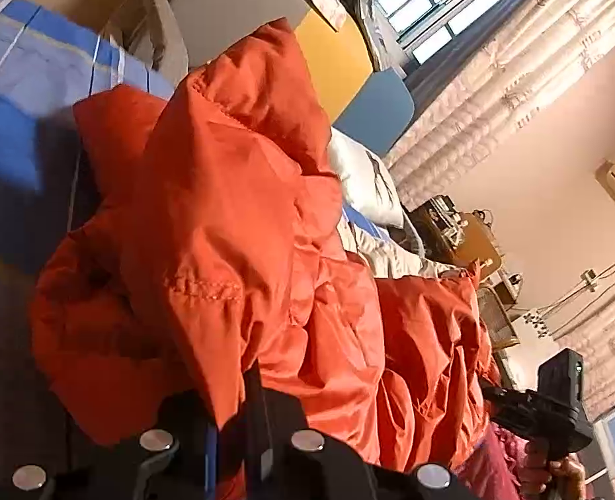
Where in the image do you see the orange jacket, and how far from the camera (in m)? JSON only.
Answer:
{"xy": [225, 243], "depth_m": 0.102}

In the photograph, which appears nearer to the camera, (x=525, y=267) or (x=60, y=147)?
(x=60, y=147)

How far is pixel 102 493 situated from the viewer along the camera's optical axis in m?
0.055

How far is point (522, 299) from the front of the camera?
3.370 meters

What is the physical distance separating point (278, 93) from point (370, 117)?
1580 mm

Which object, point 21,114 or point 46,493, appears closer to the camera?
point 46,493

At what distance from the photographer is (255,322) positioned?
0.342 feet

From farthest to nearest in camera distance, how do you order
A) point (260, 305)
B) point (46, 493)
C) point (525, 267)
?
point (525, 267) > point (260, 305) > point (46, 493)

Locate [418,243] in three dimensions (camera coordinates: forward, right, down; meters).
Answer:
(1.641, 0.461, -0.027)

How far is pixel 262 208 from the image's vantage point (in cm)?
12.0

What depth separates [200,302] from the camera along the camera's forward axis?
0.094m

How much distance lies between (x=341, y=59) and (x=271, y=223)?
4.702 feet

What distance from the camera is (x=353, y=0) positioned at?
52.30 inches

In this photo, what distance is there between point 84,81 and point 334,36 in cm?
115.8

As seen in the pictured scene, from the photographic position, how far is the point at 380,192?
1.394 meters

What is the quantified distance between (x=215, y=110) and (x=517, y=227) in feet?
11.384

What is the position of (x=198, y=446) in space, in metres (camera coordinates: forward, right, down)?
(0.078, -0.022, 0.042)

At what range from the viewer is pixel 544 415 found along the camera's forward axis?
42.3 centimetres
